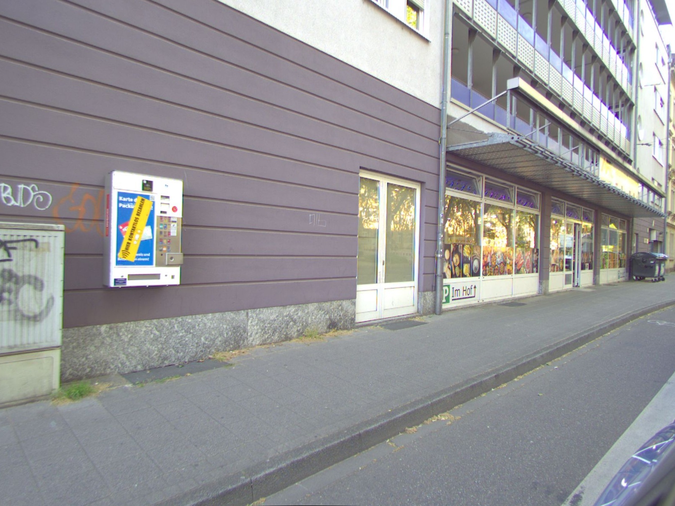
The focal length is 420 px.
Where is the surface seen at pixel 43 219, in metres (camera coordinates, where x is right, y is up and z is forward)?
(-2.55, 0.28, 3.47)

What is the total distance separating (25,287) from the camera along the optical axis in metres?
3.12

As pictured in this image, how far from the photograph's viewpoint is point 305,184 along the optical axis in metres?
5.75

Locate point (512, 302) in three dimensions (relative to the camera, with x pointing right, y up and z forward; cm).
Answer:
(431, -119, 1069)

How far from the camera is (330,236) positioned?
614 centimetres

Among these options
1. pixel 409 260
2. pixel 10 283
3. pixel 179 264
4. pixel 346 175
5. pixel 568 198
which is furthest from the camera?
pixel 568 198

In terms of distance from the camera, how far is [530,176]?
11773 mm

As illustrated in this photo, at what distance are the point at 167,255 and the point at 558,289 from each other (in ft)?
43.1

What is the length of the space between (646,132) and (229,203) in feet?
88.7

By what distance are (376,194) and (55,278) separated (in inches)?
198

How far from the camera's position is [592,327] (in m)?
7.96

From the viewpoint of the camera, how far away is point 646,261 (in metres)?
21.7

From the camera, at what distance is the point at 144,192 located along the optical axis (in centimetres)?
388

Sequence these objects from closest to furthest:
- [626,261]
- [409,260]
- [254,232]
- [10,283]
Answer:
[10,283], [254,232], [409,260], [626,261]

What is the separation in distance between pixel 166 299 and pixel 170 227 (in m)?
0.78

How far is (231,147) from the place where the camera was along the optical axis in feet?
16.0

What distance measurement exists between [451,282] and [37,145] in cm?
760

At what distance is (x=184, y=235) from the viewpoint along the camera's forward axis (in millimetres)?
4444

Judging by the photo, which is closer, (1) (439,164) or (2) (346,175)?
(2) (346,175)

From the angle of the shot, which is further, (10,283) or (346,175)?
(346,175)

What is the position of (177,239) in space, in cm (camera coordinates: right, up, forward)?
(-160, 13, 408)

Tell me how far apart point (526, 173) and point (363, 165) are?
21.2ft

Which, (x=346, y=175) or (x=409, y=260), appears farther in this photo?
(x=409, y=260)
